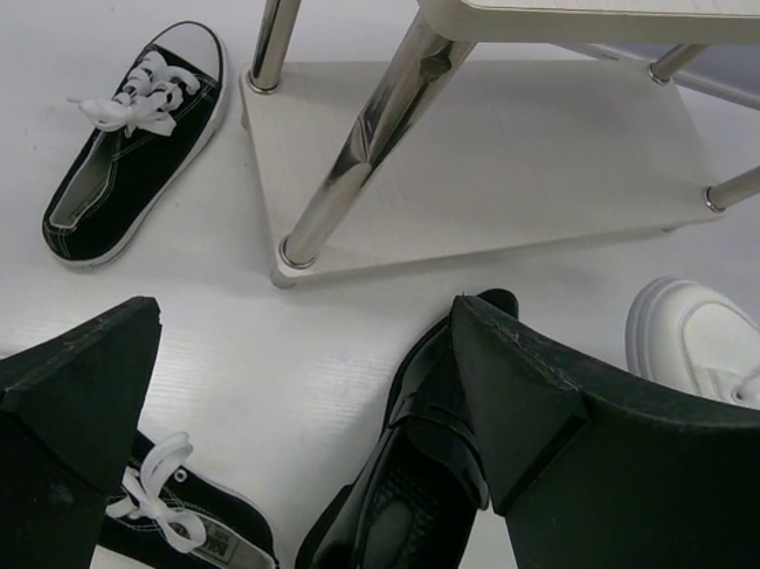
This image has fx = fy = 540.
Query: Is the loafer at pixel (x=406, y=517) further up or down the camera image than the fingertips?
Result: down
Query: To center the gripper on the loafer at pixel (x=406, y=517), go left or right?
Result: right
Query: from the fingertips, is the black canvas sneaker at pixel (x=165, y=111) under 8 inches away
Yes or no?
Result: no
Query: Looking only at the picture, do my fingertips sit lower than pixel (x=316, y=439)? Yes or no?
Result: no
